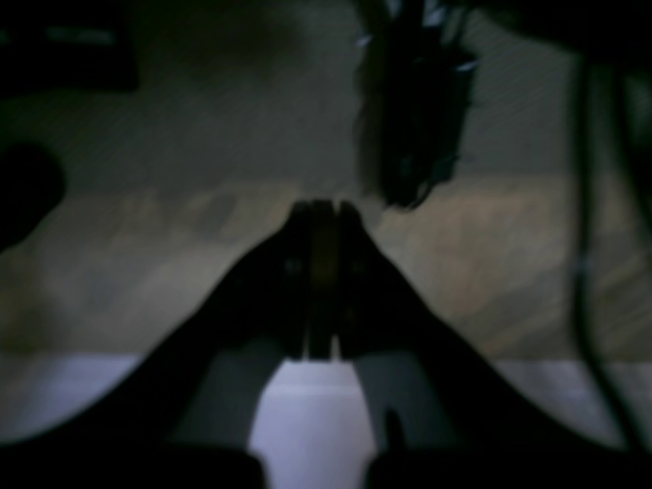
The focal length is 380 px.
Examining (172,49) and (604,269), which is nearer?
(172,49)

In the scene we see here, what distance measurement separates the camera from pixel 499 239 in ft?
2.68

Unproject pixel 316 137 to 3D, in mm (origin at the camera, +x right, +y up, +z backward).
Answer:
(-18, 187, -664)

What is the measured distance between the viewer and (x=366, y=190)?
0.73m

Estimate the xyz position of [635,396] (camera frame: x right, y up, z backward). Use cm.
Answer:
(88.6, -43.5, -109.1)

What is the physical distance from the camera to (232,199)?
0.75m

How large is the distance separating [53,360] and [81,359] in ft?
0.26

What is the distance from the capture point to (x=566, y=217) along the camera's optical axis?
0.78 metres

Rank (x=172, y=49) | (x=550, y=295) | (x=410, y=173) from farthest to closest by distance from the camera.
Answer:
(x=550, y=295), (x=410, y=173), (x=172, y=49)

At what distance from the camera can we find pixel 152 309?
0.94 m

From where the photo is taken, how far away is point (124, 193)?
731 millimetres

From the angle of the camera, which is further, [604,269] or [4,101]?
[604,269]

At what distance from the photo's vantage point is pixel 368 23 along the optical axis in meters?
0.54

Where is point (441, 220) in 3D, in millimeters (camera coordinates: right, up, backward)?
(237, 50, -786)

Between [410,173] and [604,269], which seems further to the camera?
[604,269]

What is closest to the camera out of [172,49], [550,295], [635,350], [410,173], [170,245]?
[172,49]

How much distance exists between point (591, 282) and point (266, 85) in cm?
85.0

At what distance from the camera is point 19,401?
101.2 centimetres

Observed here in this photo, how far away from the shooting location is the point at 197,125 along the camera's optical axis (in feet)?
2.12

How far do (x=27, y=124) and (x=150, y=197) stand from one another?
0.23m

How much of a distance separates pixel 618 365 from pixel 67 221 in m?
1.51

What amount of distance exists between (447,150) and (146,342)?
91.3 cm

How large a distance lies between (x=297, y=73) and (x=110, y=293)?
693 mm
